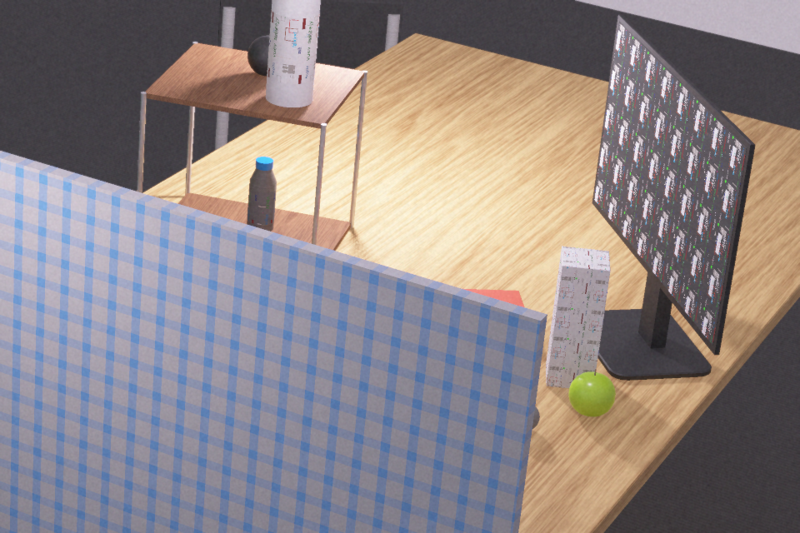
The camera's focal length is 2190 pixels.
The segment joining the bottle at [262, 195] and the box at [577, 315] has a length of 2.2 feet.
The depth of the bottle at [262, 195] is 12.1 feet.
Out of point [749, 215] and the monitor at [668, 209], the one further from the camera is point [749, 215].
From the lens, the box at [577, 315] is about 10.8 feet away.
